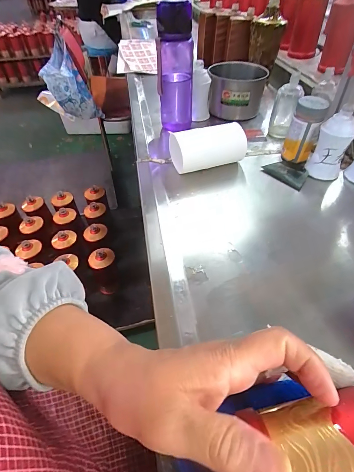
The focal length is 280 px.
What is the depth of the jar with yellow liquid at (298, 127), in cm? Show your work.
Endpoints: (316, 96), (292, 161)
Real span ≈ 12.6 cm
Apparent span = √((316 − 292)² + (161 − 96)²) = 69 px
Depth = focal length × real span ÷ apparent span = 280 × 12.6 ÷ 69 = 51.1 cm
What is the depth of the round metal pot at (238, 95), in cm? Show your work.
Endpoints: (208, 73), (269, 73)
Real span ≈ 14.7 cm
Apparent span = 269 − 208 = 61 px
Depth = focal length × real span ÷ apparent span = 280 × 14.7 ÷ 61 = 67.5 cm
